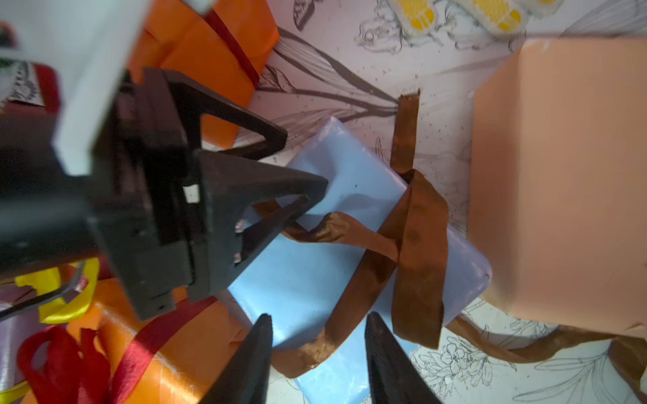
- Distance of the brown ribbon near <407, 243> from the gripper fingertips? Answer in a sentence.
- Measured at the fingertips, my distance to the brown ribbon near <407, 243> is 0.060 meters.
